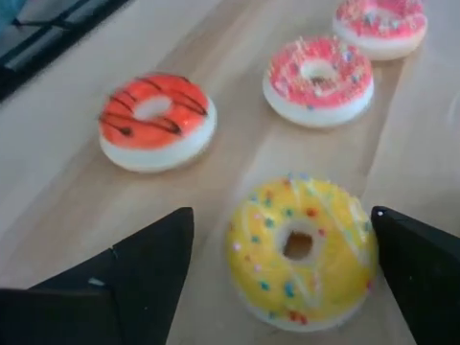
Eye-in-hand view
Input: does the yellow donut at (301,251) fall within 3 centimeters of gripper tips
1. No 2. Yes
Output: 2. Yes
